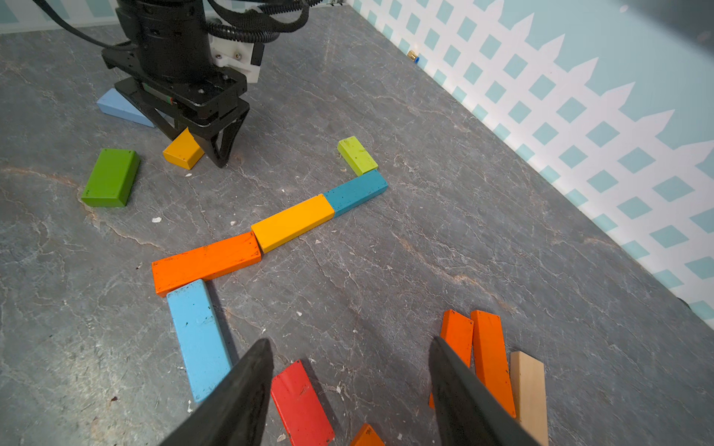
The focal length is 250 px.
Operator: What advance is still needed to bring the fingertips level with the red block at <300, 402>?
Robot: About 2.2 in along the axis.
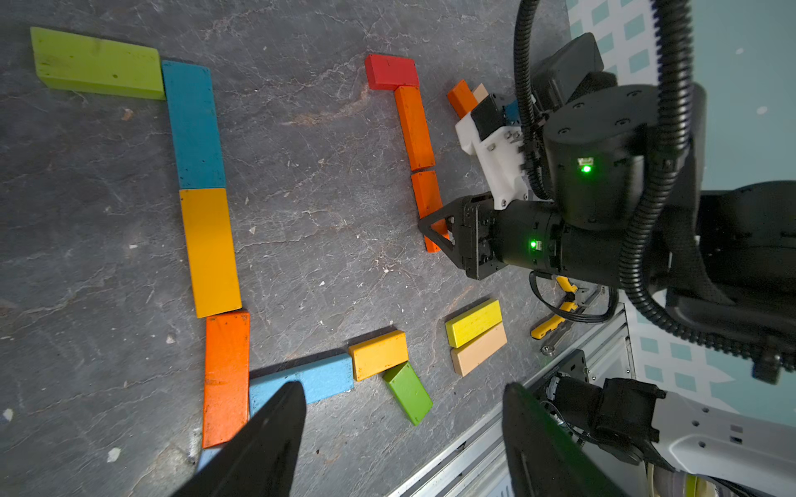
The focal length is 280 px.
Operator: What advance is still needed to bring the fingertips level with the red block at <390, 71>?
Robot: About 11.6 in along the axis.
